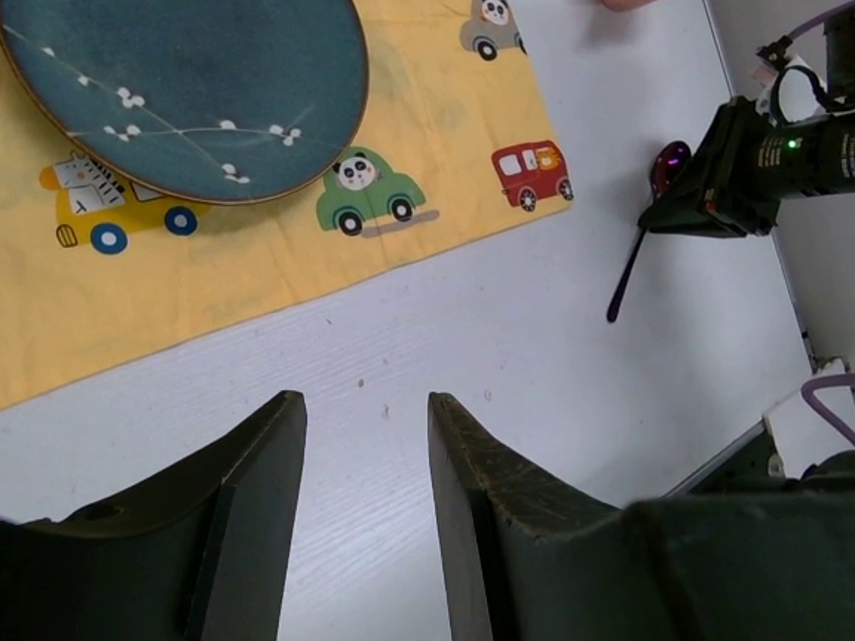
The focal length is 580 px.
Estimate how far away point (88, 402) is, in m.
0.313
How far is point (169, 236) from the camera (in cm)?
34.3
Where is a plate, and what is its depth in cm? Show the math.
Pixel: (218, 86)
Opposite edges: (27, 89), (367, 89)
Apparent span = 367 - 27 = 340 px
True span: about 19.8 cm
Depth = focal length * true span / apparent span = 580 * 19.8 / 340 = 33.8 cm
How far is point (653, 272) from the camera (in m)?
0.560
